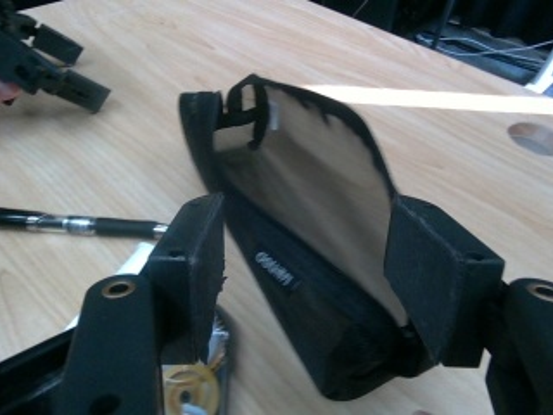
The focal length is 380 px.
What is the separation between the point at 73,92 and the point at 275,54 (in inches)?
8.53

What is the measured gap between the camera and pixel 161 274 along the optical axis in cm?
7.0

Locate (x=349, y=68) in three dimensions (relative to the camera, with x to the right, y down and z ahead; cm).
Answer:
(7.9, -15.0, 40.6)

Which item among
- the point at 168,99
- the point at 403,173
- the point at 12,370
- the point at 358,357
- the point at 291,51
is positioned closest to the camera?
the point at 12,370

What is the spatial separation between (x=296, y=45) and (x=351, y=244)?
0.932 ft

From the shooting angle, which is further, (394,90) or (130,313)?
(394,90)

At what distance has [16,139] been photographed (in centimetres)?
29.8

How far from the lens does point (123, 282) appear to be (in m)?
0.068

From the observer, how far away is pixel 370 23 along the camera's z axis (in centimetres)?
152.2

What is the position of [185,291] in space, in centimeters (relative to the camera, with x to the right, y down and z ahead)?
(-1.7, 1.6, 7.1)

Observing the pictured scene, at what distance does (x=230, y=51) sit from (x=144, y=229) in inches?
10.38

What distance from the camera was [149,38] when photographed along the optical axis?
42.8cm

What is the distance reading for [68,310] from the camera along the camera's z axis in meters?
0.205

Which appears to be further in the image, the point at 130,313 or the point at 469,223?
the point at 469,223

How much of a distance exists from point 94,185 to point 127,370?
24.9 cm

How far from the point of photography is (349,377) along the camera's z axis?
0.155 m

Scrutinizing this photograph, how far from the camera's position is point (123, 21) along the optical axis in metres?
0.454

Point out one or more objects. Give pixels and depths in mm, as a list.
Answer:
- open black pouch [310, 189]: 277 mm
